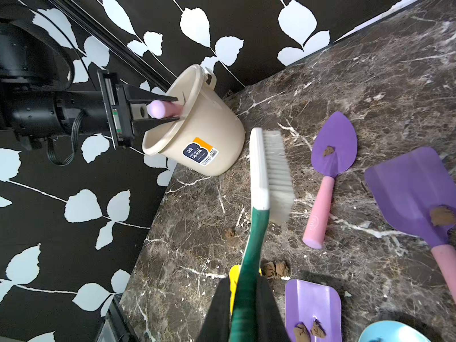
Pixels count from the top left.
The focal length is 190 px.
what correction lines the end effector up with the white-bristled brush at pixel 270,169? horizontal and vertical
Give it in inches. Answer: I'd say 0.8 in right and 1.2 in up.
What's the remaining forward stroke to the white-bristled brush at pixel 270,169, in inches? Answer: About 2.5 in along the axis.
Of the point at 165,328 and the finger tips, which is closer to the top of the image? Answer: The finger tips are closer to the top edge than the point at 165,328.
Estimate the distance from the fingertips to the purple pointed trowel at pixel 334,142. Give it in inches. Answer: Something like 11.2 in.
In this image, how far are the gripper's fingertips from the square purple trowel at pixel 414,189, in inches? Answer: Around 9.4 in, I'd say.
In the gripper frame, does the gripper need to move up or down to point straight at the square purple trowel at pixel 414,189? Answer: Move down.
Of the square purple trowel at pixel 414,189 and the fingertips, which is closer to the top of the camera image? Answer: The square purple trowel at pixel 414,189 is nearer the top of the camera image than the fingertips.
